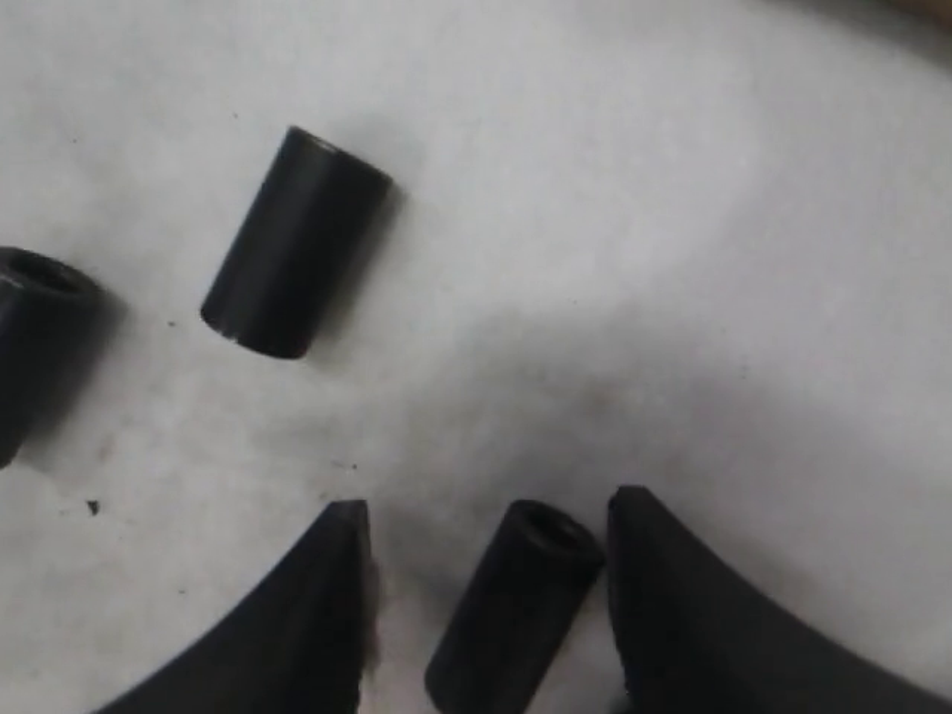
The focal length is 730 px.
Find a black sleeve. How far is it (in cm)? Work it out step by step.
Pixel: (515, 604)
Edges: (466, 593), (562, 644)
Size in pixels = sqrt((562 - 466)^2 + (644 - 593)^2) = 109 px
True size: about 1.7 cm
Depth = focal length * true size / size in pixels = 730 * 1.7 / 109 = 11.4 cm
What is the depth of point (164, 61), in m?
0.110
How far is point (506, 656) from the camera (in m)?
0.112
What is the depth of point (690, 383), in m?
0.117
